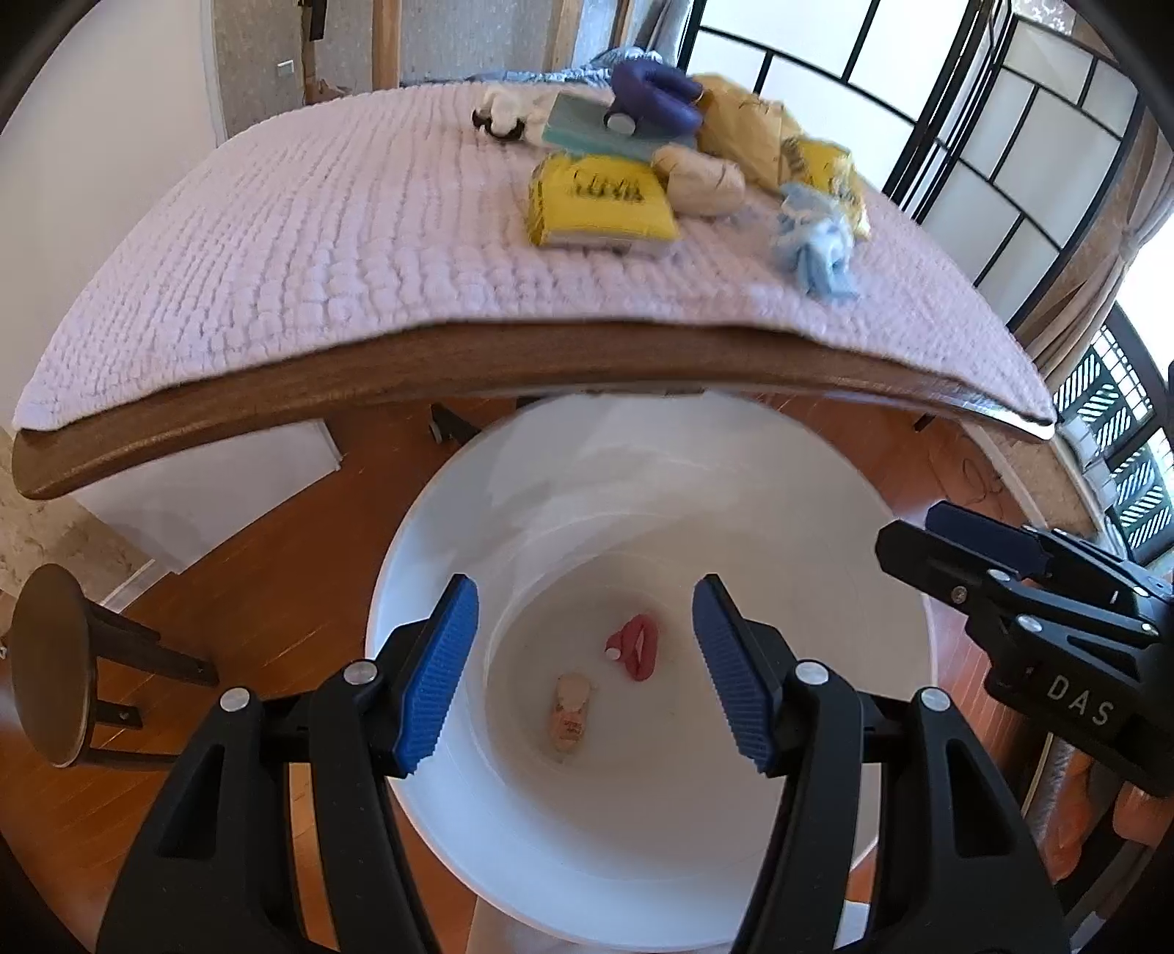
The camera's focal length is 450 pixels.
Question: Given that the pink twisted tube won't move, must the white bin @ column 866, row 514 go left or right to reach it?
Answer: Left

Question: If the fingers spread to 2cm, is the pink twisted tube narrow enough for them? True or false?
Answer: False

Question: Imagine the robot picked up the white bin @ column 866, row 514 and placed it at the pink twisted tube. Would it have moved the object closer to the camera or farther from the camera?
Answer: Farther

